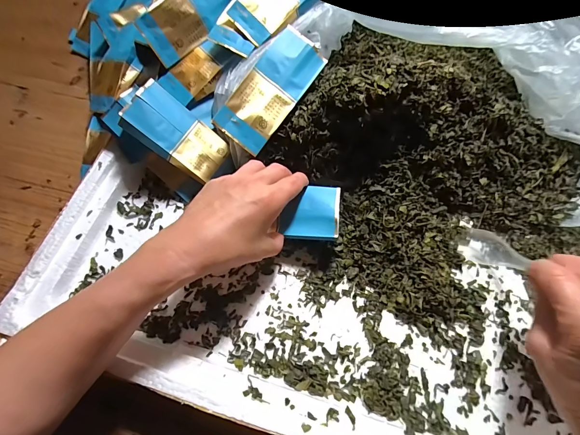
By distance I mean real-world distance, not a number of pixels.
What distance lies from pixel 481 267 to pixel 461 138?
5.33 inches

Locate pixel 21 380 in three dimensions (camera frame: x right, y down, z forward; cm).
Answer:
(-17.1, 10.4, 19.8)

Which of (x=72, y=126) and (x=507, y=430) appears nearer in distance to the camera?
(x=507, y=430)

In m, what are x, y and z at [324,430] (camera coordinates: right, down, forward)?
(0.028, 0.169, 0.247)

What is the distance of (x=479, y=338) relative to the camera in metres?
0.293

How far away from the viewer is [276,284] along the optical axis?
32.2 cm

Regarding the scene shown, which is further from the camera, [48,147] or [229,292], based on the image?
[48,147]

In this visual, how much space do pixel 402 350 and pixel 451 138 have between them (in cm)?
21.6

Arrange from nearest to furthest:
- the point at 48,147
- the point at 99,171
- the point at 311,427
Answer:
the point at 311,427 → the point at 99,171 → the point at 48,147

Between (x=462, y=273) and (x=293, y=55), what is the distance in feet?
0.930

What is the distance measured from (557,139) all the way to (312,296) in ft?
1.052

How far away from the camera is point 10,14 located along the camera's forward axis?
56.9 cm

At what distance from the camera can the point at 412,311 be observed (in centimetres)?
29.7

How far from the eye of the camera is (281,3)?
349 millimetres

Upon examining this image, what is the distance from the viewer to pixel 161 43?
0.361m

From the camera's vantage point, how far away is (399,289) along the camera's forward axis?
0.308 metres

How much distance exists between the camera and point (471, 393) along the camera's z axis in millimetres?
276

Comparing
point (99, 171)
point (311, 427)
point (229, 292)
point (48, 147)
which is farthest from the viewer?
point (48, 147)

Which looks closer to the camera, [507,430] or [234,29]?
[507,430]

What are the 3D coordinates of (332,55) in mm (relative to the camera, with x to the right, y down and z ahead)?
(53, -202, 388)

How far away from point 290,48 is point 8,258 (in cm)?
39.6

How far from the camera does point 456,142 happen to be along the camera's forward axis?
0.320 metres

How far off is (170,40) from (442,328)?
42.9 cm
